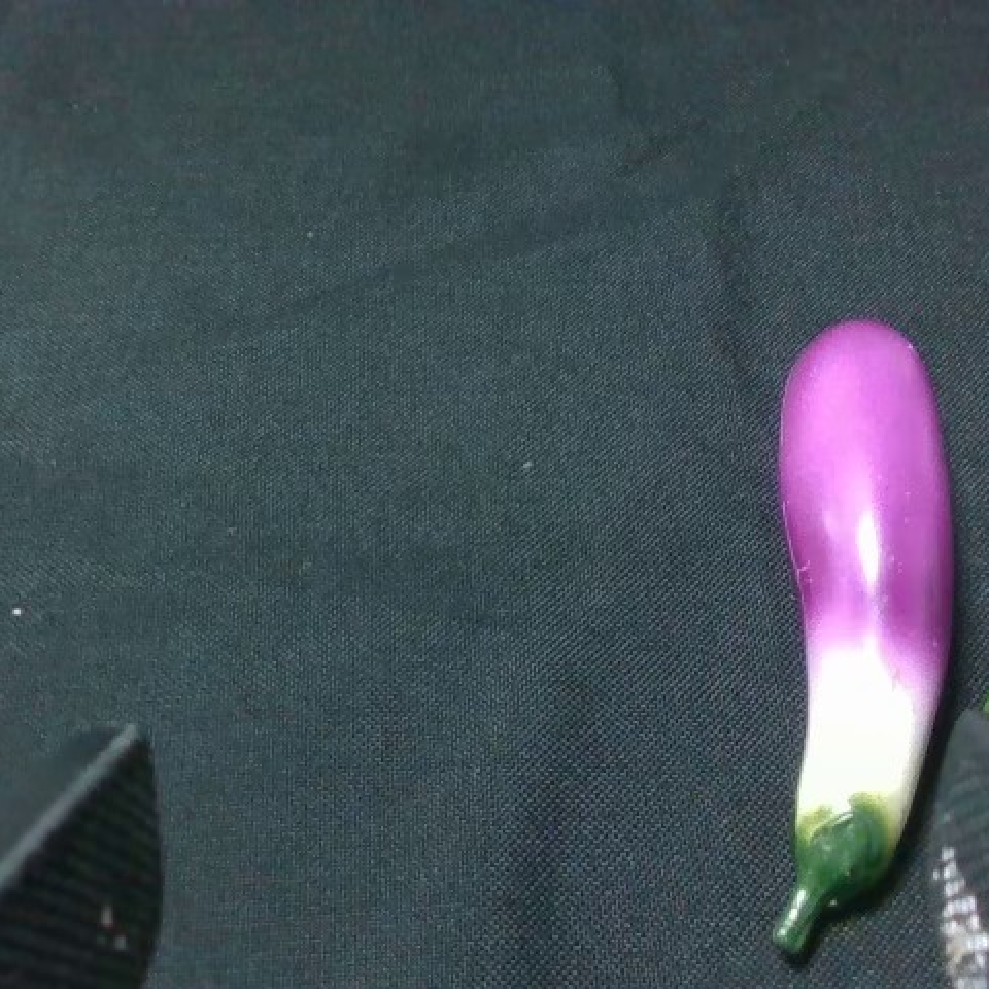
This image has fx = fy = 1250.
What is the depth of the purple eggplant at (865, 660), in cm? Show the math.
Actual size ≈ 17.7 cm
Edge pixels: (863, 891), (868, 323)
Size in the image = √((868 - 863)² + (891 - 323)²) = 568 px
Depth = focal length · actual size / size in the image = 1250 · 17.7 / 568 = 39.0 cm
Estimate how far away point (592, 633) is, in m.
0.388
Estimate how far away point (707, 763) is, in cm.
36.6
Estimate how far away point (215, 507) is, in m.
0.416
